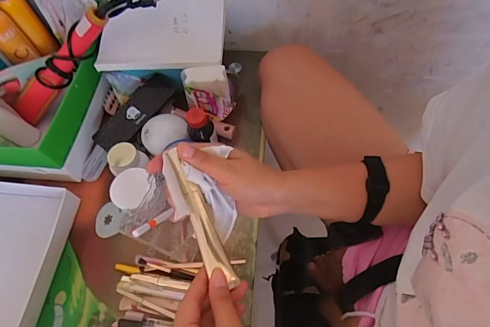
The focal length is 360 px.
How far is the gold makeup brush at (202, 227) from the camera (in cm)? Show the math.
Opposite edges: (171, 149), (230, 288)
Physical size across the line of sight ≈ 14.6 cm
Apparent size = √((230 - 171)² + (288 - 149)²) = 151 px
Depth = focal length × physical size / apparent size = 360 × 14.6 / 151 = 34.8 cm
